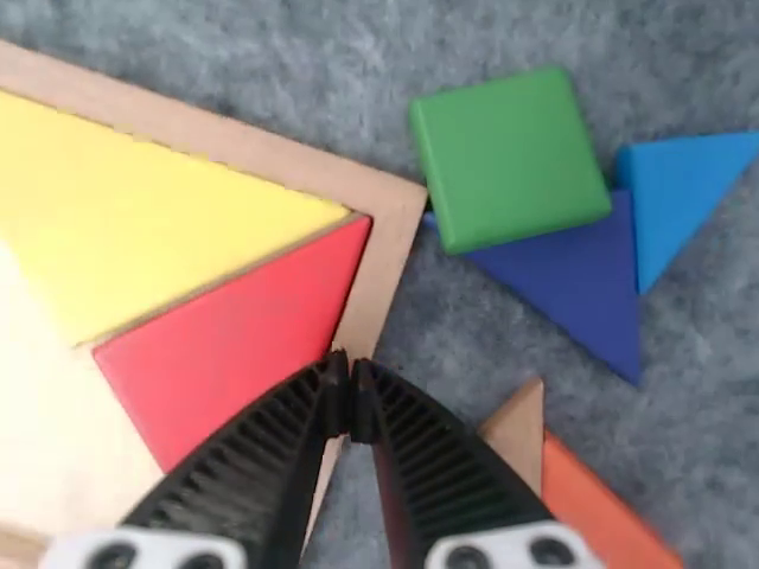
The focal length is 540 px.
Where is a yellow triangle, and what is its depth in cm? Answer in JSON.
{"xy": [120, 224], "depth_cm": 11.8}
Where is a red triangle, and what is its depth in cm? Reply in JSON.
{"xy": [185, 370], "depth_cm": 12.2}
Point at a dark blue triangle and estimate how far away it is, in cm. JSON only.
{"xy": [575, 273], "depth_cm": 12.5}
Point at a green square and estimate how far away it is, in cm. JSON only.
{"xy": [510, 165], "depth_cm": 11.5}
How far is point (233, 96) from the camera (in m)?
0.124
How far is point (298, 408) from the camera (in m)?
0.106
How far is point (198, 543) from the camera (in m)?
0.073
